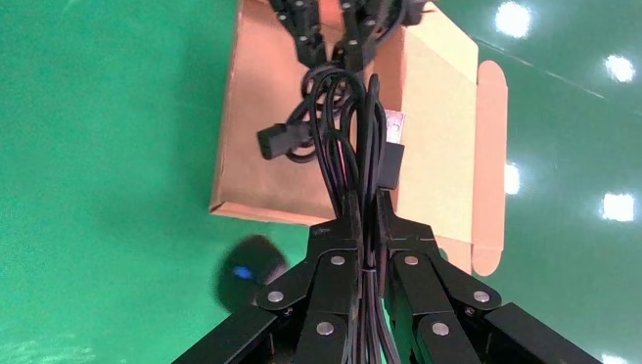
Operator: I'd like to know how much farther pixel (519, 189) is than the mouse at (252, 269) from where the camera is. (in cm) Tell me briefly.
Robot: Estimated 17.2 cm.
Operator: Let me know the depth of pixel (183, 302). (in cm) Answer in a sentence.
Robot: Pixel (183, 302) sits about 37.7 cm away.
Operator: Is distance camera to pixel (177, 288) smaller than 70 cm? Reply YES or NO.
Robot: YES
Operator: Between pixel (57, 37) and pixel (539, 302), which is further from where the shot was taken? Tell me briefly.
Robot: Probably pixel (539, 302).
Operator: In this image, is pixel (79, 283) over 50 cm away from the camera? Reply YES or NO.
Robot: NO
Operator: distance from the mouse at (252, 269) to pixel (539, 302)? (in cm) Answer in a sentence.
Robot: That's roughly 40.5 cm.
